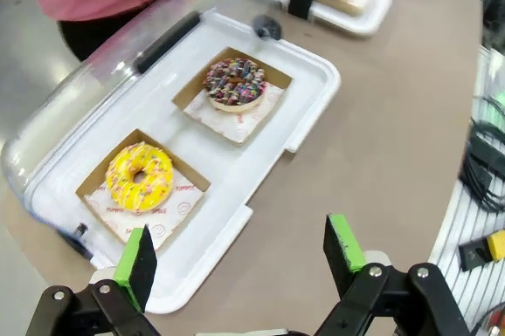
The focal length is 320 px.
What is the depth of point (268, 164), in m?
0.435
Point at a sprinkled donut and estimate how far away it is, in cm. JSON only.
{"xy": [234, 85], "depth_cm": 46.6}
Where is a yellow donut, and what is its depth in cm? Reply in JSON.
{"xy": [139, 196], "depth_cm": 39.0}
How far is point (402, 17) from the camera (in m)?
0.605
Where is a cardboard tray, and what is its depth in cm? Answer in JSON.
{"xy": [275, 76], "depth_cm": 49.4}
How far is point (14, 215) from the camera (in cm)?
42.1
